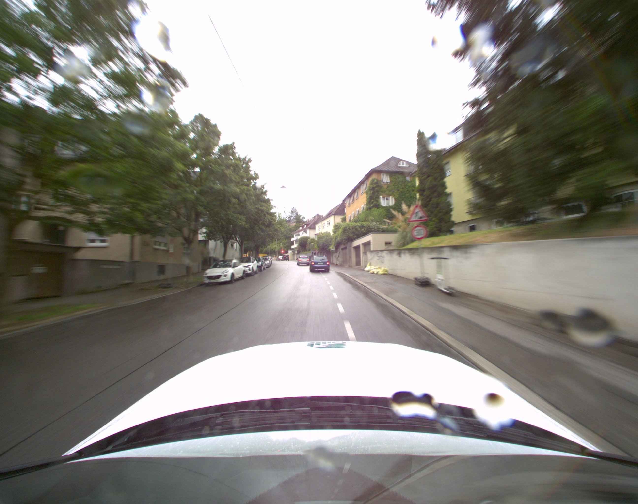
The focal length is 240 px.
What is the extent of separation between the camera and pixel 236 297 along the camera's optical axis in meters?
8.63

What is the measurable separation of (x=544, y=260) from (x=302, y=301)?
5.91 m

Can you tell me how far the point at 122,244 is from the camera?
15410 mm

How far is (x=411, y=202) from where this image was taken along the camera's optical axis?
34095 millimetres

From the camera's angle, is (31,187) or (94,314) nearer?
(31,187)

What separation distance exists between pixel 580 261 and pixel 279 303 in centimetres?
679

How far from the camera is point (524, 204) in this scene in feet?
17.0

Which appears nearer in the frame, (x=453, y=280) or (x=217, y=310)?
(x=217, y=310)

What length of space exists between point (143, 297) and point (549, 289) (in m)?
13.8

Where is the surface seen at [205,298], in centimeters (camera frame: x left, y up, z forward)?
(456, -181, 922)

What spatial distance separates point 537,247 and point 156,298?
43.3 feet

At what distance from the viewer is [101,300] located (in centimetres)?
998

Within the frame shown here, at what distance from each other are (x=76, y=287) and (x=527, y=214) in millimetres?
18606

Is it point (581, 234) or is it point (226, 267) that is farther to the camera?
point (226, 267)

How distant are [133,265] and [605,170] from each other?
20055 millimetres

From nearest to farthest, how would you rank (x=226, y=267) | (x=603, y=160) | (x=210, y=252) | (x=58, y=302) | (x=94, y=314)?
1. (x=603, y=160)
2. (x=94, y=314)
3. (x=58, y=302)
4. (x=226, y=267)
5. (x=210, y=252)

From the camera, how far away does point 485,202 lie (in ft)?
21.5

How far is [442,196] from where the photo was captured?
18549mm

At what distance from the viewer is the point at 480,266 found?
6647 mm

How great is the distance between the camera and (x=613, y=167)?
3.75m

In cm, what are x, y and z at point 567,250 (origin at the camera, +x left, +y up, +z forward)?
(-438, 0, 428)

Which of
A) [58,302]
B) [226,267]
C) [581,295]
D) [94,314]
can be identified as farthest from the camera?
[226,267]

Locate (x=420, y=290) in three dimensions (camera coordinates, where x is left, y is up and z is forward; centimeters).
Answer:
(-338, -138, 834)
